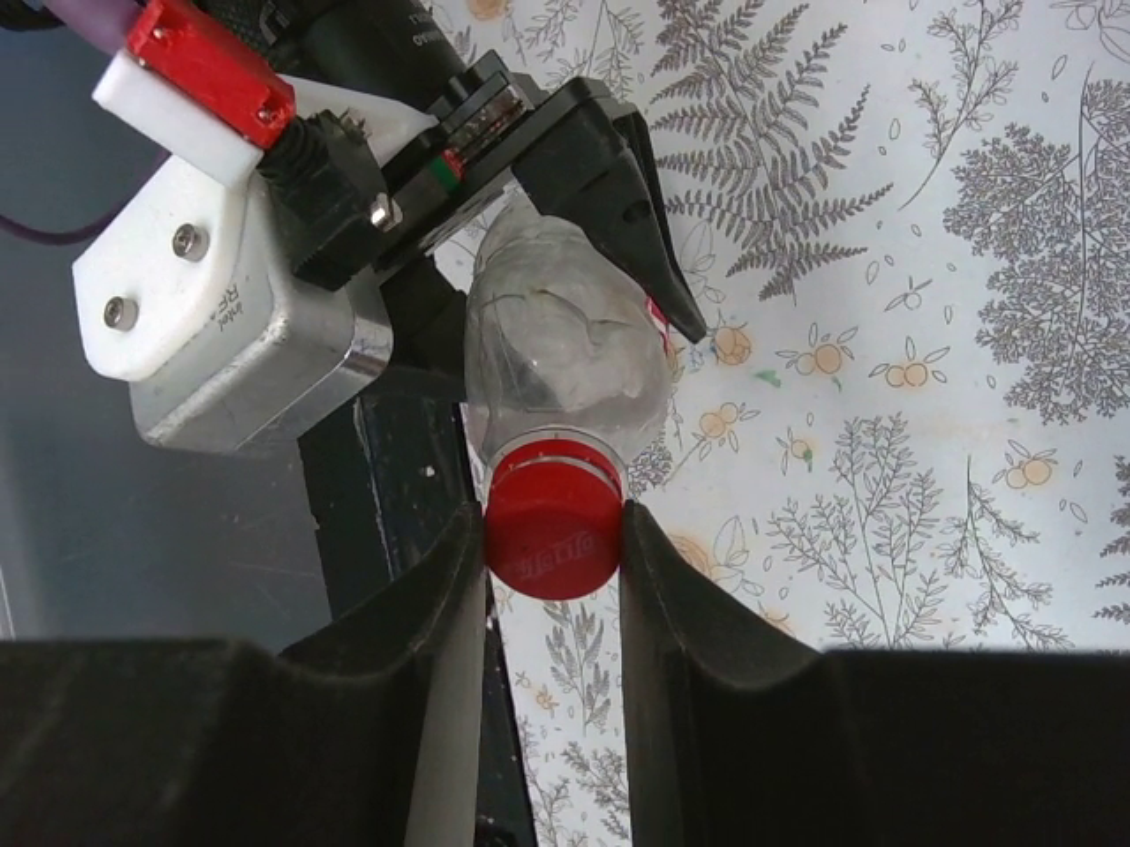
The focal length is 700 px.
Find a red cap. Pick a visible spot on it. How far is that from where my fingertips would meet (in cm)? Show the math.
Where the fingertips would meet: at (559, 520), depth: about 14.9 cm
Red cap: at (555, 503), depth: about 13.1 cm
Ahead = object depth - fingertip depth = 13.1 - 14.9 = -1.8 cm
Right of the fingertips: about -0.1 cm
Down from the fingertips: about -0.5 cm
Distance = sqrt(ahead^2 + right^2 + down^2) = sqrt((-1.8)^2 + (-0.1)^2 + (-0.5)^2) = 1.9 cm
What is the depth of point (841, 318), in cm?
30.7
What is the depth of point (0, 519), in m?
0.597
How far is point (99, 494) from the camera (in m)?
0.542
